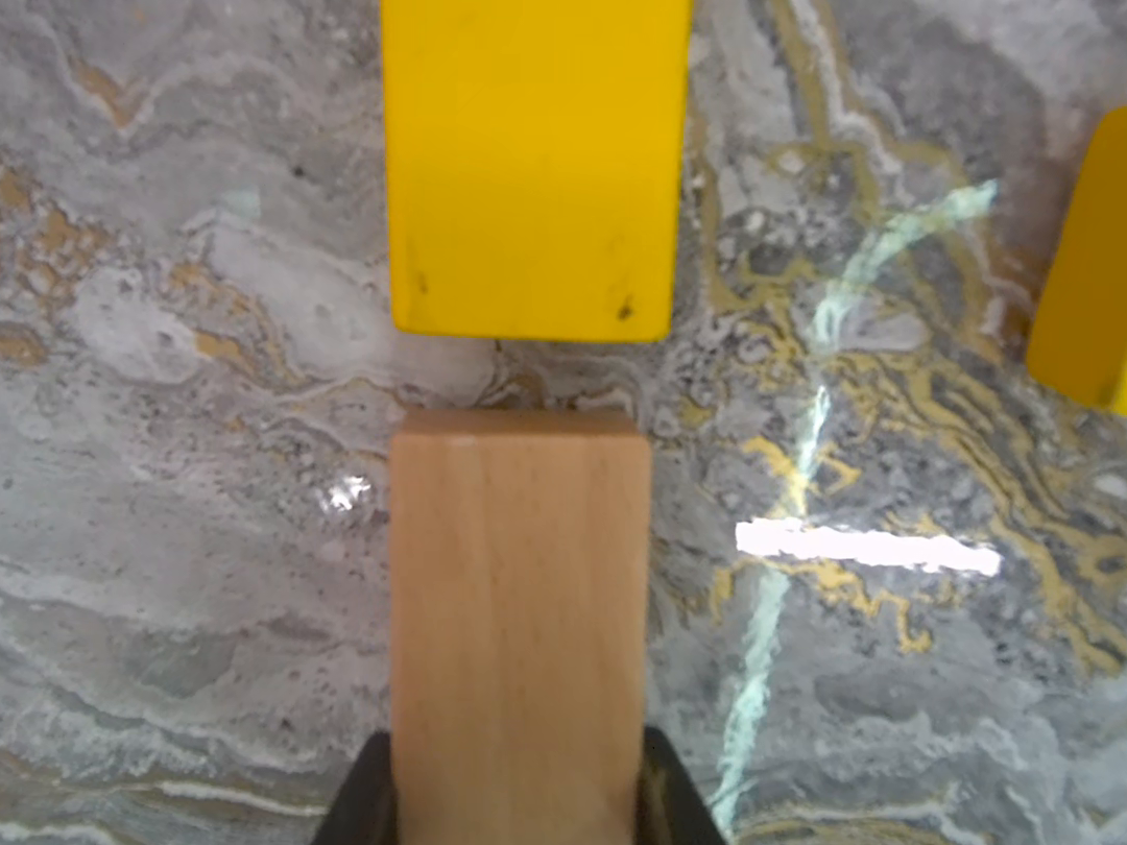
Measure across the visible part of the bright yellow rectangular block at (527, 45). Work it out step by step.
Physical size ≈ 2.9 cm
Edge pixels: (382, 45), (688, 45)
Apparent size = 688 - 382 = 306 px
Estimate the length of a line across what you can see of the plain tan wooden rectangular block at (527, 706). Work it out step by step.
Physical size ≈ 2.8 cm
Edge pixels: (391, 704), (641, 708)
Apparent size = √((641 - 391)² + (708 - 704)²) = 250 px
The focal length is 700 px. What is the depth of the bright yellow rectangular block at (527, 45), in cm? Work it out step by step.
Depth = focal length × physical size / apparent size = 700 × 2.9 / 306 = 6.6 cm
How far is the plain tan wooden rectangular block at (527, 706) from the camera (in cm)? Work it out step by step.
Depth = focal length × physical size / apparent size = 700 × 2.8 / 250 = 7.8 cm
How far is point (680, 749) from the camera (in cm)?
10.4
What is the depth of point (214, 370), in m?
0.093
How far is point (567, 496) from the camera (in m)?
0.077
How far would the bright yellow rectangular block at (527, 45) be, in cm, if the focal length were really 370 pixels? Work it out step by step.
Depth = focal length × physical size / apparent size = 370 × 2.9 / 306 = 3.5 cm
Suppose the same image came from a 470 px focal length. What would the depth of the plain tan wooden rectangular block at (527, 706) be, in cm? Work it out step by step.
Depth = focal length × physical size / apparent size = 470 × 2.8 / 250 = 5.3 cm
